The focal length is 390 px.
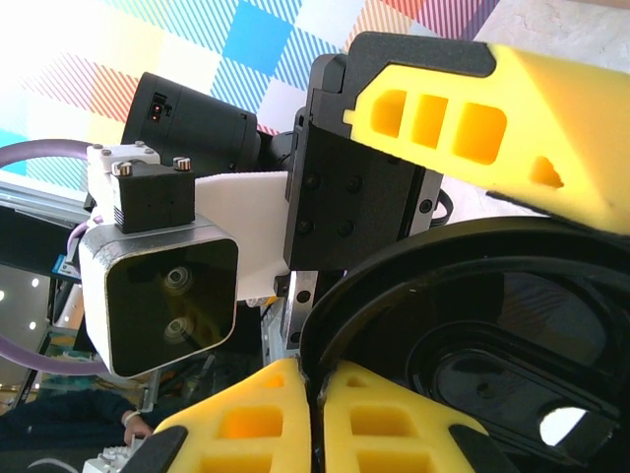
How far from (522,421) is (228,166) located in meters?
0.15

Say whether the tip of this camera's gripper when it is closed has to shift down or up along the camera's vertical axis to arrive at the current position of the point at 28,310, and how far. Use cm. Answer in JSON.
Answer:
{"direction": "down", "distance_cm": 57.5}

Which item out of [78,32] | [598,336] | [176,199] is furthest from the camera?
[78,32]

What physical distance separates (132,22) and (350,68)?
0.60m

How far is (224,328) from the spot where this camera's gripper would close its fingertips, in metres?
0.05

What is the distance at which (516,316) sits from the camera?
0.08 metres

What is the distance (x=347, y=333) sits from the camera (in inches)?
2.92

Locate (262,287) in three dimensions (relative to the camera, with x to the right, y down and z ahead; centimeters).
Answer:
(-2.0, 2.0, 15.8)

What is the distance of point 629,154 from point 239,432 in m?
0.08

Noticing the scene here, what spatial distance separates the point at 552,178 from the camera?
0.07 metres

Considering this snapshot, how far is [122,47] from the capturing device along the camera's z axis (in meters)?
0.58

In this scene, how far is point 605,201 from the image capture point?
0.197 ft

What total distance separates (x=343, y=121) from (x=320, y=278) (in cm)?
6.8

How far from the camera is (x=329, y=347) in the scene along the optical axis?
0.08 m

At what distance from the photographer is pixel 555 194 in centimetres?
6.5

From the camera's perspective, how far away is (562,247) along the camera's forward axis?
0.06 m

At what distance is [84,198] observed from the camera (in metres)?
0.74

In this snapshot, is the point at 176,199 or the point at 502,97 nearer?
the point at 502,97

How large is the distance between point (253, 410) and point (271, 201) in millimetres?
88

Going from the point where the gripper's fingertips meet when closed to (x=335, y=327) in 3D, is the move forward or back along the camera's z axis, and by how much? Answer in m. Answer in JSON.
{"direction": "back", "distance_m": 0.017}

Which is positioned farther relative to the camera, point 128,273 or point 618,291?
point 128,273

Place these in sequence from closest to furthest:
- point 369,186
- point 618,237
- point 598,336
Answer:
point 618,237
point 598,336
point 369,186

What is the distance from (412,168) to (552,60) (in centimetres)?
7.2

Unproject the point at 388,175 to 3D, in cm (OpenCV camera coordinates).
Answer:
(2.7, -2.2, 13.6)

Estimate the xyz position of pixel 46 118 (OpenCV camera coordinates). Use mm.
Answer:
(-435, -196, 631)

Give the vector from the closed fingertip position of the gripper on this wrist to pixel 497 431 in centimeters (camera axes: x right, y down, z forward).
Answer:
(4.5, 1.3, 0.2)

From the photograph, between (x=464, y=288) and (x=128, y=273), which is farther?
(x=128, y=273)
